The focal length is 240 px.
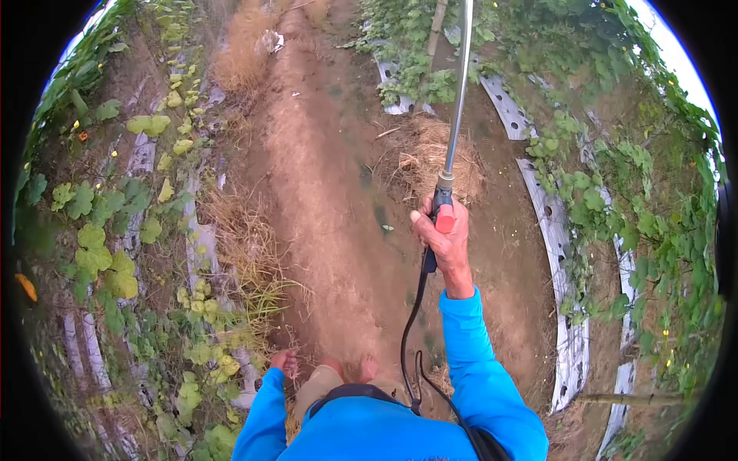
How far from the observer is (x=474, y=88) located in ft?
7.672

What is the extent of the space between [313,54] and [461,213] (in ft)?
11.277

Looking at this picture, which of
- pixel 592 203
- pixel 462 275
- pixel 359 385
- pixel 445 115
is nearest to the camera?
pixel 462 275

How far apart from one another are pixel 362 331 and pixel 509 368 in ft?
3.745

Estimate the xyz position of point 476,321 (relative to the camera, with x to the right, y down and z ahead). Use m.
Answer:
(0.167, 0.132, 0.343)

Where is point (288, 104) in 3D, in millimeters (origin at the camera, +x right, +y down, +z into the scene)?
(-842, -1345, 1927)

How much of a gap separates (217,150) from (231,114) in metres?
0.433

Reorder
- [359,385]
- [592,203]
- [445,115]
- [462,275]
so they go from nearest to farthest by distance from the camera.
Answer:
[462,275] → [359,385] → [592,203] → [445,115]

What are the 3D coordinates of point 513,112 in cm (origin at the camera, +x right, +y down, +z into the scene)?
(166.1, -153.6, 213.5)

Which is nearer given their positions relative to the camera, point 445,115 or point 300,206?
point 300,206

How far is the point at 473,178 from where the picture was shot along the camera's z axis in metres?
1.608

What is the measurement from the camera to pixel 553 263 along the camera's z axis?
1.620 metres

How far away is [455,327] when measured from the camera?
14.00 inches

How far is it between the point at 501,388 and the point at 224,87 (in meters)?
3.685

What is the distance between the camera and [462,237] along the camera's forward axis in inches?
12.04

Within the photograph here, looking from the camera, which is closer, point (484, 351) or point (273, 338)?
point (484, 351)

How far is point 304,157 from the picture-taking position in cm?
166.6

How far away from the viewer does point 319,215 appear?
5.066 ft

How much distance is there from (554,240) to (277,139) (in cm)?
263.2

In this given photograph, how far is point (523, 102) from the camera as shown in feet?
7.096

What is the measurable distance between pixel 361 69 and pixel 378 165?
5.237ft

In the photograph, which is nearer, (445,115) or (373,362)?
(373,362)

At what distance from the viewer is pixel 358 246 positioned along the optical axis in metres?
1.678
